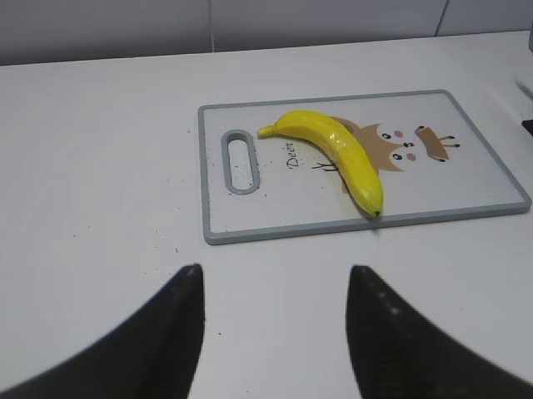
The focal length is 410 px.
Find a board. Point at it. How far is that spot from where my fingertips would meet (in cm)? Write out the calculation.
Where the fingertips would meet: pixel (276, 297), depth ≈ 12.0 cm
Board: pixel (465, 179), depth ≈ 48.4 cm
Forward = object depth − fingertip depth = 48.4 − 12.0 = 36.4 cm
Right of the fingertips ≈ 22.9 cm
Down from the fingertips ≈ -4.2 cm
Total distance = √(forward² + right² + down²) = √(36.4² + 22.9² + (-4.2)²) = 43.2 cm
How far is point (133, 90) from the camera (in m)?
0.589
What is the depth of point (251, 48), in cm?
70.2
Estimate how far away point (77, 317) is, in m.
0.364
